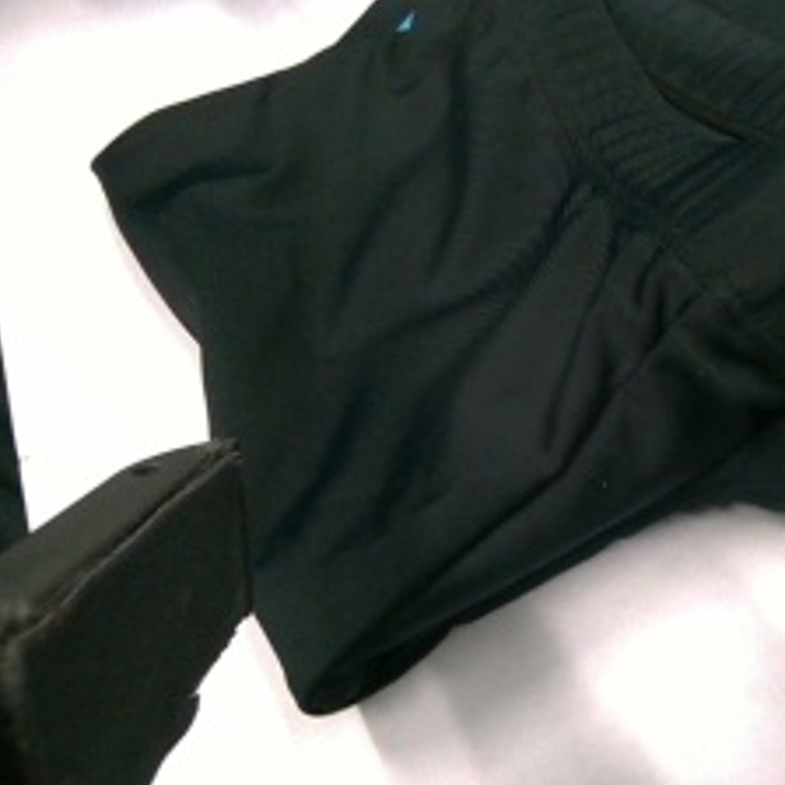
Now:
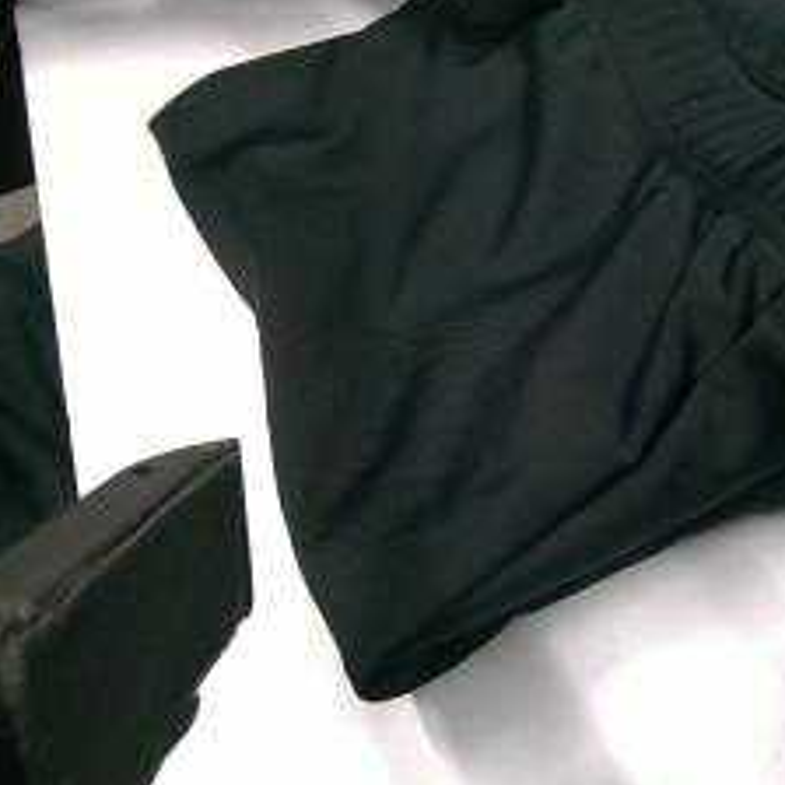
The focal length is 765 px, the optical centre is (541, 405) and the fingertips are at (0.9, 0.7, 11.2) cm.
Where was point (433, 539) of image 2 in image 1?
[368, 556]
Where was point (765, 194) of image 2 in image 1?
[673, 213]
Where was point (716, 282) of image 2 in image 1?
[629, 298]
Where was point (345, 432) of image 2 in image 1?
[285, 458]
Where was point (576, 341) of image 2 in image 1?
[501, 360]
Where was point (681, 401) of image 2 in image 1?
[599, 412]
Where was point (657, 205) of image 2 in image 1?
[579, 225]
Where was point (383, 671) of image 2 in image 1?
[325, 684]
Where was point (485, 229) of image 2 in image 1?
[419, 254]
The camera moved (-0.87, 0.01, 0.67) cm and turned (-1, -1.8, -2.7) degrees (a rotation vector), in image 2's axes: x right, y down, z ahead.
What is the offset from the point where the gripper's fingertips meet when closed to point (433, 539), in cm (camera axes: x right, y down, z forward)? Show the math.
In image 1: (368, 556)
Lens distortion: small
With the camera's turn undone = (368, 556) rotated by (1, 1.8, 2.7) degrees = (387, 534)
Shift in x = 387 - 433 = -46 px
Pixels from centre = 387 - 541 = -154 px
Depth = (focal length * move right - pixels from centre * move ahead) / shift = (765 * (-0.87) - (-154) * 0.67) / (-46) = (-665.55 - (-103.18)) / (-46) = -562.37 / (-46) = 12.2 cm
Right of the camera = (x - centre x) * depth / focal length = (433 - 541) * 12.2 / 765 = -1.7 cm
Down from the camera = (y - centre y) * depth / focal length = (539 - 405) * 12.2 / 765 = 2.1 cm
From the fingertips = (right, down, depth) - fingertips = (-1.7, 2.1, 12.2) - (0.9, 0.7, 11.2) = (-2.6, 1.4, 1.0) cm
Would closing now pinch that exact spot? maybe
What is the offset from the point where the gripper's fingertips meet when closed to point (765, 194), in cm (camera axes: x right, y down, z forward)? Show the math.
In image 1: (673, 213)
Lens distortion: small
With the camera's turn undone = (673, 213) rotated by (1, 1.8, 2.7) degrees = (708, 205)
Shift in x = 708 - 765 = -57 px
Pixels from centre = 708 - 541 = 167 px
Depth = (focal length * move right - pixels from centre * move ahead) / shift = (765 * (-0.87) - 167 * 0.67) / (-57) = (-665.55 - 111.89) / (-57) = -777.44 / (-57) = 13.6 cm
Right of the camera = (x - centre x) * depth / focal length = (765 - 541) * 13.6 / 765 = 4.0 cm
Down from the camera = (y - centre y) * depth / focal length = (194 - 405) * 13.6 / 765 = -3.8 cm
From the fingertips = (right, down, depth) - fingertips = (4.0, -3.8, 13.6) - (0.9, 0.7, 11.2) = (3.1, -4.5, 2.4) cm
Would closing now pinch that exact spot? no
